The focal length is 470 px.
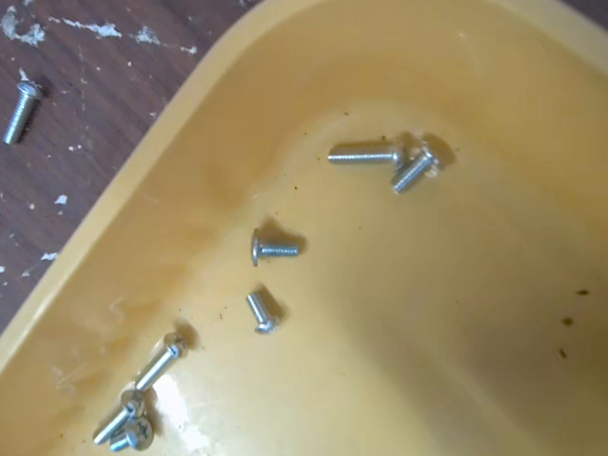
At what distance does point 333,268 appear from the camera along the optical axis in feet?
0.520

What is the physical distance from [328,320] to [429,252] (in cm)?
3.8

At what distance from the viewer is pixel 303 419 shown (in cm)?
15.8

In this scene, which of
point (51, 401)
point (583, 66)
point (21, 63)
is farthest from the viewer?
point (21, 63)

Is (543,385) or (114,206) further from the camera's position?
(543,385)

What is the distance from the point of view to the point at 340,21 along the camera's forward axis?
0.106 metres

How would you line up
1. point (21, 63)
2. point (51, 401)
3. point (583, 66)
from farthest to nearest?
point (21, 63), point (51, 401), point (583, 66)

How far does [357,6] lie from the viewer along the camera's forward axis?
0.100 m

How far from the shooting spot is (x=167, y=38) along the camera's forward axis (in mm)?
167

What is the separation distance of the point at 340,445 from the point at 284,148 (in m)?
0.093

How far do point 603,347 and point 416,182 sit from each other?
0.233ft

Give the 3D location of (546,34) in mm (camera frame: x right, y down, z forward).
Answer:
(42, -31, 89)

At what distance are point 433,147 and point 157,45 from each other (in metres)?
0.101

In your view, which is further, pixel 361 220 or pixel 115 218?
pixel 361 220

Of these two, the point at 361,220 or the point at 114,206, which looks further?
the point at 361,220

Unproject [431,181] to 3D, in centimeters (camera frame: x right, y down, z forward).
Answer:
(4.0, -1.4, 15.7)

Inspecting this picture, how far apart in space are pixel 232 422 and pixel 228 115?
3.95 inches

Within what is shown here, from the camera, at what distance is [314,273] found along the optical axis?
0.159 metres

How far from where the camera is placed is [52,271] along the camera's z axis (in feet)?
0.335

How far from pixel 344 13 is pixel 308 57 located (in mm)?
17

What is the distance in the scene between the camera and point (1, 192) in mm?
173

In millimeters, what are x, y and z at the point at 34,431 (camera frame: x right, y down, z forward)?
(-90, 64, 146)

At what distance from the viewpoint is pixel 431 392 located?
6.10 inches
